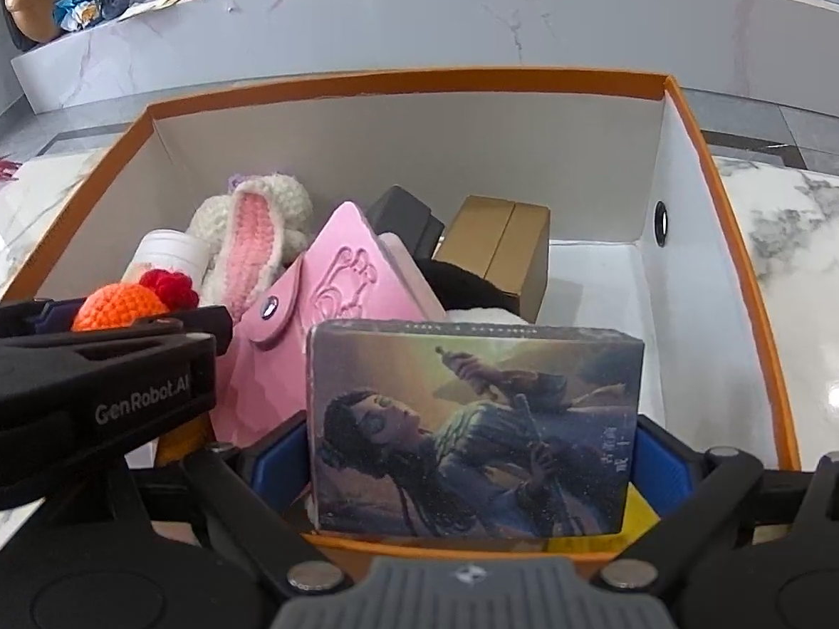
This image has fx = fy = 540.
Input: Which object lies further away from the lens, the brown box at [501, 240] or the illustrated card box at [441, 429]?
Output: the brown box
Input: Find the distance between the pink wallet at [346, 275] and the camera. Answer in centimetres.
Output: 17.1 cm
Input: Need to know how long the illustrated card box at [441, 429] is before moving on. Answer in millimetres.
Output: 74 mm
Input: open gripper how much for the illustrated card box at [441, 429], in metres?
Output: 0.049 m
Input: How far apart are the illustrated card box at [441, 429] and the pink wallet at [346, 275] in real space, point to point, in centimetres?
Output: 7.4 cm
